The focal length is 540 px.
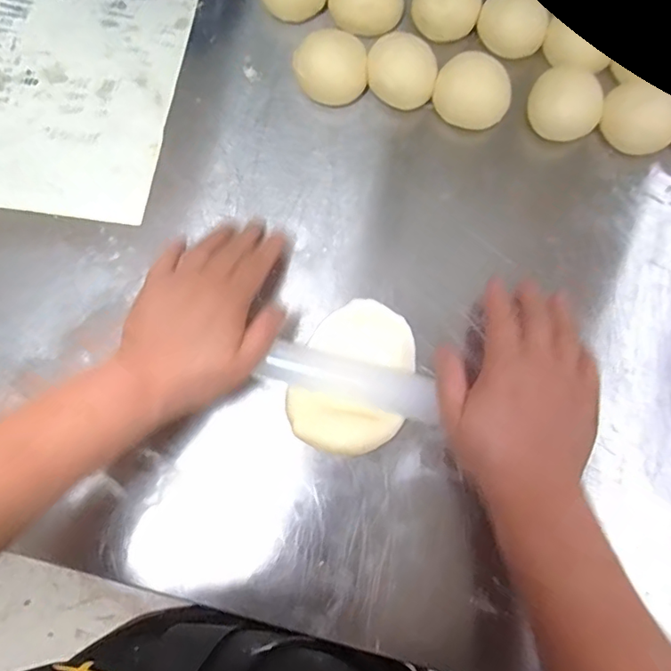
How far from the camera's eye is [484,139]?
46.9 cm

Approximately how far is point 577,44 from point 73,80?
44.3 cm

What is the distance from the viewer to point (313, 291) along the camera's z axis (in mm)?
430

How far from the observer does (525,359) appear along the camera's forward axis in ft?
1.166

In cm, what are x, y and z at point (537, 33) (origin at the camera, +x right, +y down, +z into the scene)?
(17.5, -26.2, 47.2)

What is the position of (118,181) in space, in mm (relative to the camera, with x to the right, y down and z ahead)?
(-179, -127, 450)

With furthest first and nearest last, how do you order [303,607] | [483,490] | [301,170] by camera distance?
[301,170]
[303,607]
[483,490]

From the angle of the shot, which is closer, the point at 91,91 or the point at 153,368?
the point at 153,368

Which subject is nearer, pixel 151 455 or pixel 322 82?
pixel 151 455

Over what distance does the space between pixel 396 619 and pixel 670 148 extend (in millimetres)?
433

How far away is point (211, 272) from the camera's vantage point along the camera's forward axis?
387mm

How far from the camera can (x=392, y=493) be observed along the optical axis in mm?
389

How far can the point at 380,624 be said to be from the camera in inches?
14.45

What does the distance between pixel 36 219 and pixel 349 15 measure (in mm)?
318

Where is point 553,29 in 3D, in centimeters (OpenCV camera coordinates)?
(19.0, -26.7, 47.4)

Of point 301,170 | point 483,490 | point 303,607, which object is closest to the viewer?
point 483,490

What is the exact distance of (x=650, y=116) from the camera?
1.444 feet

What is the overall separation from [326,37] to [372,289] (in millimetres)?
213

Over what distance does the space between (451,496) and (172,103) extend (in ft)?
1.304

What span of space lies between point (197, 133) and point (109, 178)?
82 mm

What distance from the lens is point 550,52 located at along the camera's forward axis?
483mm

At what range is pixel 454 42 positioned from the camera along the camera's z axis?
0.491 metres
